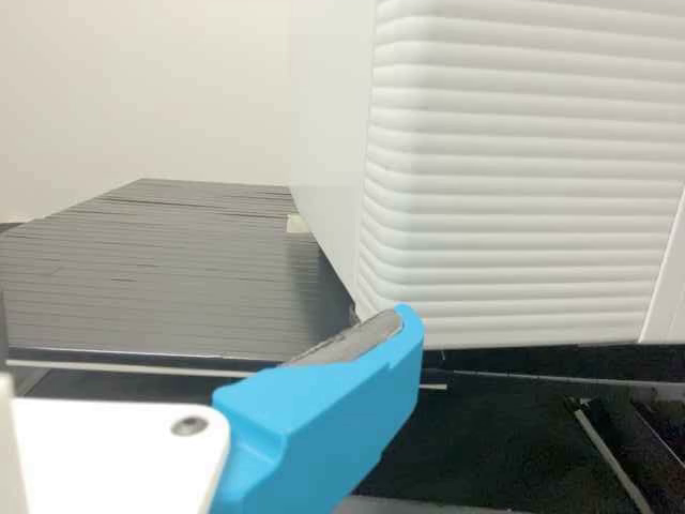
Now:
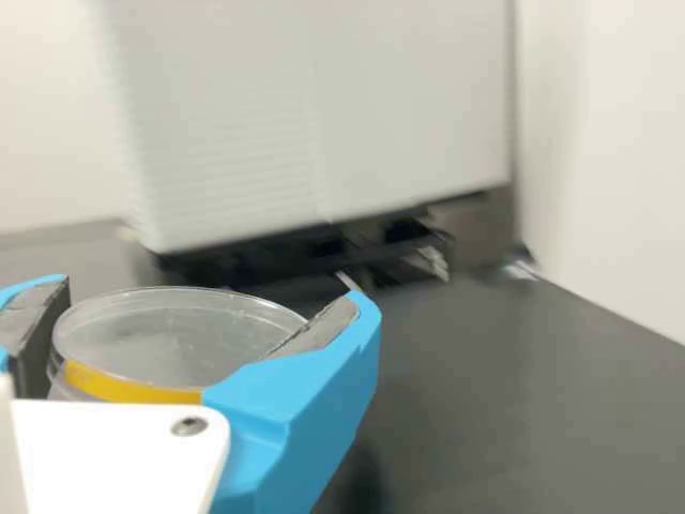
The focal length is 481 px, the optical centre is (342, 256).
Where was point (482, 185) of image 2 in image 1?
out of view
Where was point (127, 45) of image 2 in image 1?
[447, 30]
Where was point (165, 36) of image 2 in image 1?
[511, 23]
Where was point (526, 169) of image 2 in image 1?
out of view
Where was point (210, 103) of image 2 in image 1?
[541, 143]
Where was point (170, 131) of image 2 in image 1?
[465, 179]
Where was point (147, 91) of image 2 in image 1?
[452, 111]
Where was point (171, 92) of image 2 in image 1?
[488, 118]
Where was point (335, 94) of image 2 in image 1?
out of view
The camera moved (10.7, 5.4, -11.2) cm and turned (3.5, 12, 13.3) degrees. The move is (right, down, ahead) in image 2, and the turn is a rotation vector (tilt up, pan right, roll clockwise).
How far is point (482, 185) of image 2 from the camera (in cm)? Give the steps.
Match in image 1: out of view, so can't triangulate
Depth by eye ≈ 37.5 cm
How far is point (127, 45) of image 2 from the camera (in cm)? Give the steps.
Match in image 1: (447, 30)
Lens distortion: small
With the camera's turn undone = (447, 30) rotated by (-3.5, -12, -13.3) degrees = (295, 61)
Shift in x = 295 - 127 = 168 px
Pixels from centre = 295 - 342 = -47 px
Depth = (focal length * move right - pixels from centre * move ahead) / shift = (481 * 10.7 - (-47) * (-11.2)) / 168 = (5146.7 - 526.4) / 168 = 4620.3 / 168 = 27.5 cm
